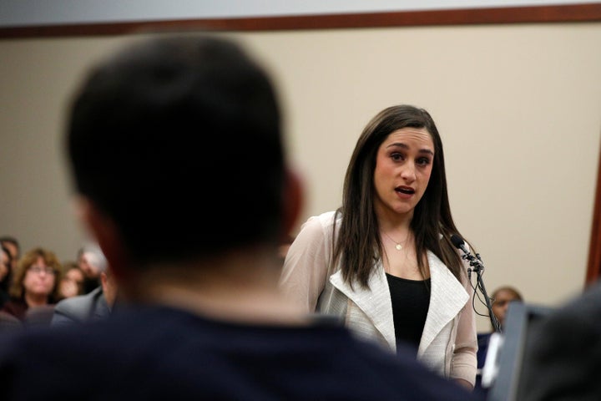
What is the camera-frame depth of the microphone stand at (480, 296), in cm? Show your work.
Edge pixels: (467, 251), (492, 331)
Actual size across the view ≈ 25.2 cm
Size in the image = √((492 - 467)² + (331 - 251)²) = 84 px
Focal length ≈ 1710 px
Depth = focal length · actual size / size in the image = 1710 · 25.2 / 84 = 513.0 cm
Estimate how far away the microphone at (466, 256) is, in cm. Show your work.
Edge pixels: (456, 234), (480, 273)
Actual size across the view ≈ 13.8 cm
Size in the image = √((480 - 456)² + (273 - 234)²) = 46 px
Depth = focal length · actual size / size in the image = 1710 · 13.8 / 46 = 513.0 cm
